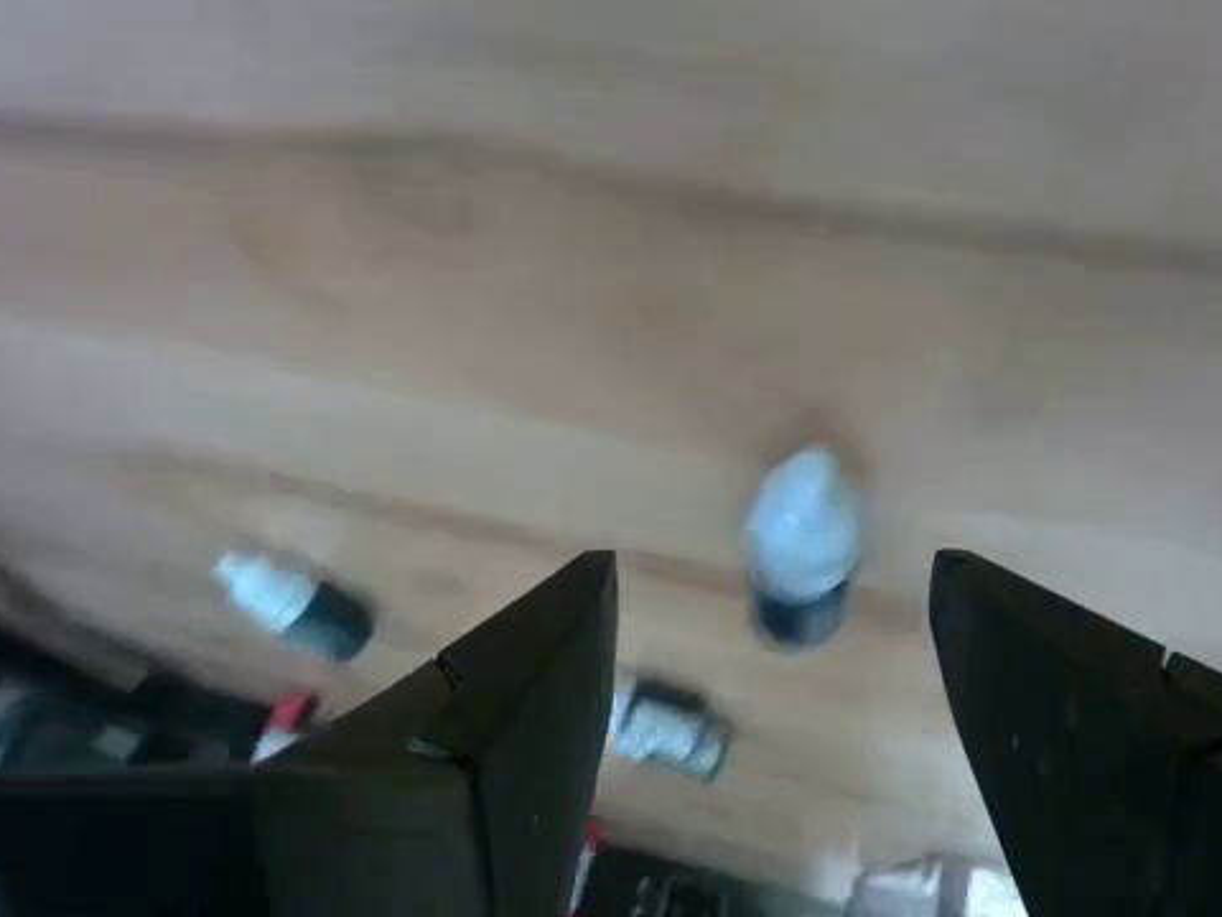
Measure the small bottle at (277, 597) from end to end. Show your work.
Real size ≈ 4.8 cm
Edge pixels: (215, 569), (368, 638)
Apparent size = sqrt((368 - 215)^2 + (638 - 569)^2) = 168 px
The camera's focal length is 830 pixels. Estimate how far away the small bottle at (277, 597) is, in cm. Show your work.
Depth = focal length * real size / apparent size = 830 * 4.8 / 168 = 23.7 cm
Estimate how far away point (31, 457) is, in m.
0.229
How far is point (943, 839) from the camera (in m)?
0.331
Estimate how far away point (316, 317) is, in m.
0.135
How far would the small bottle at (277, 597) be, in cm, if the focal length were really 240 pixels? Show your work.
Depth = focal length * real size / apparent size = 240 * 4.8 / 168 = 6.9 cm
